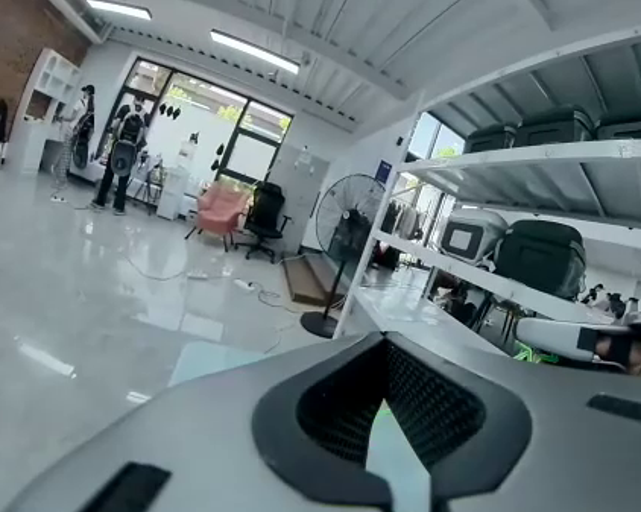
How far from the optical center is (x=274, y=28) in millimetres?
1807

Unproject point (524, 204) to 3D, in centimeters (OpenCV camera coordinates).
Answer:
(106.0, -24.1, 87.4)

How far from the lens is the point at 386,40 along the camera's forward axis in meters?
1.599

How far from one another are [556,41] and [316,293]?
10.129ft

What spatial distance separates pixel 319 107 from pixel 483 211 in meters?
3.907

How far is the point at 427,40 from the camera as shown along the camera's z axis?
1363 millimetres

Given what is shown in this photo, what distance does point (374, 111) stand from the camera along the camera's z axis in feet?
10.597

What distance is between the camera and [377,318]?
42.86 inches

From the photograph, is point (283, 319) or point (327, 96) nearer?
point (283, 319)

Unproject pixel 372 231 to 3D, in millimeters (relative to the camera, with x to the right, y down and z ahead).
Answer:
(312, -143, 1350)

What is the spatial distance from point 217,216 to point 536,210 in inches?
136.52

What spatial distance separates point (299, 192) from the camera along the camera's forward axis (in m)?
3.768

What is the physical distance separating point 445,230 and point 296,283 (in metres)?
2.054

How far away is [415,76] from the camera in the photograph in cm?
196.7

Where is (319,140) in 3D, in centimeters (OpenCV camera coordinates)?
(-8.3, -207.7, 386.9)

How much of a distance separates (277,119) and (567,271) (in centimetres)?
443.8

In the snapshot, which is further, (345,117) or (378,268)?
(378,268)

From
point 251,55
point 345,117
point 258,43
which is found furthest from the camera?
point 345,117

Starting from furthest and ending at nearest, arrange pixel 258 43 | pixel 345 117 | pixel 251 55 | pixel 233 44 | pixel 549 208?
pixel 345 117 → pixel 251 55 → pixel 258 43 → pixel 233 44 → pixel 549 208

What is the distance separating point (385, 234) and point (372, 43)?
214.0 centimetres

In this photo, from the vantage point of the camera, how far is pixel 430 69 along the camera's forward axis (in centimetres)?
173.1

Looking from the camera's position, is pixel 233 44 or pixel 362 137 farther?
pixel 362 137

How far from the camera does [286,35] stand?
185.1 cm
